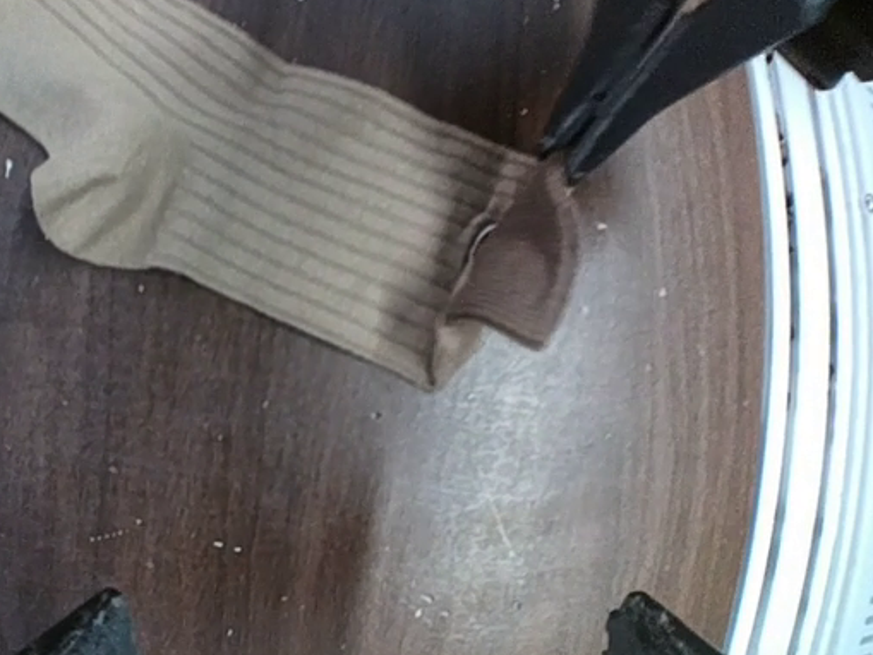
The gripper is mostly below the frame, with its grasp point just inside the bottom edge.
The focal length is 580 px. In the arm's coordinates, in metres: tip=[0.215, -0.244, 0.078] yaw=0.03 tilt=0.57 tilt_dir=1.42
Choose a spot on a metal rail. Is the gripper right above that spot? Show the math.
Metal rail: at (815, 422)
Where the gripper would land: (344, 546)
Offset right in the picture ~ 0.201 m
Offset up in the picture ~ 0.030 m
Picture right, in the arm's axes = (cos(yaw), sin(yaw)) = (cos(0.03), sin(0.03)) = (1.000, 0.030)
Picture up, in the arm's axes = (-sin(yaw), cos(yaw)) = (-0.030, 1.000)
Move = offset right * picture right + offset up * picture up = 0.201 * (1.000, 0.030) + 0.030 * (-0.030, 1.000) = (0.200, 0.036) m
New position = tip + move = (0.215, -0.244) + (0.200, 0.036) = (0.415, -0.208) m
Length of the move = sqrt(0.200**2 + 0.036**2) = 0.203 m
Lined up (within 0.02 m)? 0.203 >= 0.02, so no
